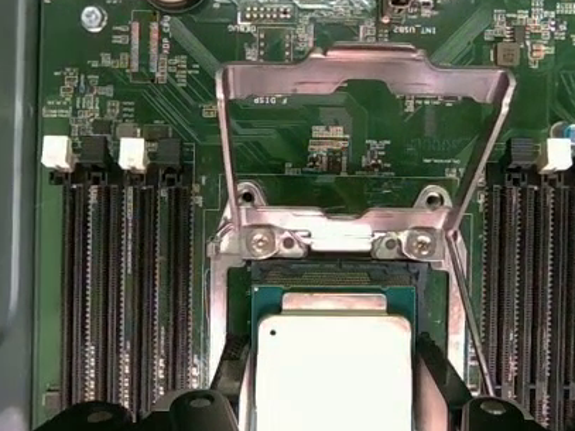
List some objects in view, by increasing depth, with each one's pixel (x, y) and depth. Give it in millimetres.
1. metal CPU socket bracket: [257, 231], 159 mm
2. black RAM slot: [74, 197], 162 mm
3. black RAM slot: [141, 226], 162 mm
4. black RAM slot: [174, 256], 163 mm
5. black RAM slot: [527, 345], 164 mm
6. black RAM slot: [510, 335], 164 mm
7. black RAM slot: [493, 225], 164 mm

